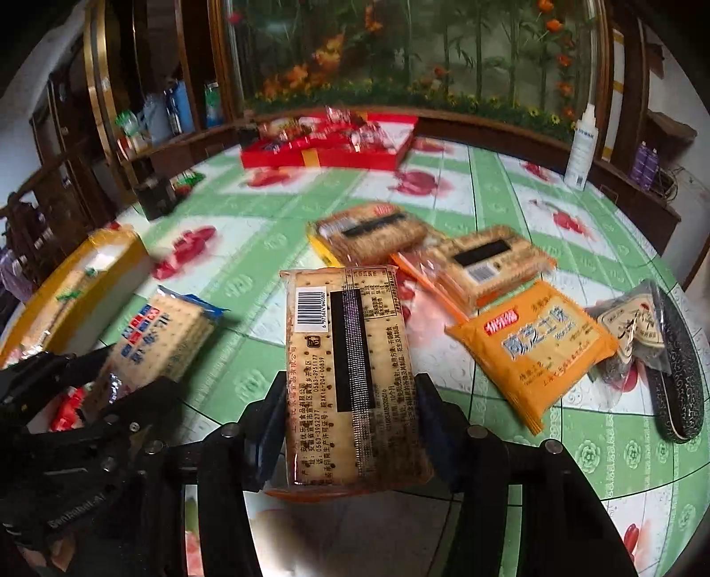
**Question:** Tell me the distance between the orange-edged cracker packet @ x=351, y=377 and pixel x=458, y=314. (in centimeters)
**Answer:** It's about 8.4 centimeters.

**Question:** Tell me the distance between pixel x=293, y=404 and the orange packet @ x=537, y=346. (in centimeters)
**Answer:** It's about 12.8 centimeters.

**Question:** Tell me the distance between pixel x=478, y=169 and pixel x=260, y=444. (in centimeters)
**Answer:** It's about 43.9 centimeters.

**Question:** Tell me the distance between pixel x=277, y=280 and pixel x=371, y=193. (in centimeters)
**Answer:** It's about 16.2 centimeters.

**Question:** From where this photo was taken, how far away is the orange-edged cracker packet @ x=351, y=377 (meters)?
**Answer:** I'd say 0.108 meters.

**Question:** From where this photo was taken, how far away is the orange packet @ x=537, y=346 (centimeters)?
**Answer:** I'd say 12.3 centimeters.

